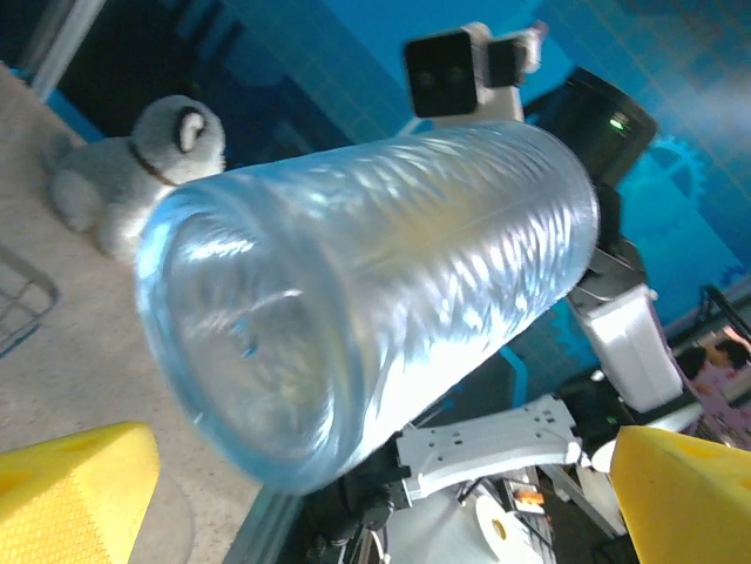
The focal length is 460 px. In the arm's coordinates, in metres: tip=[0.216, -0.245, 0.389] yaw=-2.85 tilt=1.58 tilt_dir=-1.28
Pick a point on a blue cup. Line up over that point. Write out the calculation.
Blue cup: at (376, 272)
Where the gripper would land: (381, 449)
Error right in the picture ≈ -0.025 m
Error up in the picture ≈ 0.011 m
Picture right, in the arm's axes = (cos(yaw), sin(yaw)) = (cos(-2.85), sin(-2.85)) = (-0.958, -0.287)
Picture up, in the arm's axes = (-sin(yaw), cos(yaw)) = (0.287, -0.958)
Move = error right × picture right + error up × picture up = -0.025 × (-0.958, -0.287) + 0.011 × (0.287, -0.958) = (0.027, -0.003) m
Target = tip + move = (0.216, -0.245) + (0.027, -0.003) = (0.243, -0.248) m
Length of the move = √(0.027² + (-0.003)²) = 0.027 m
Lined up already (within 0.02 m)? 0.027 ≥ 0.02, so no
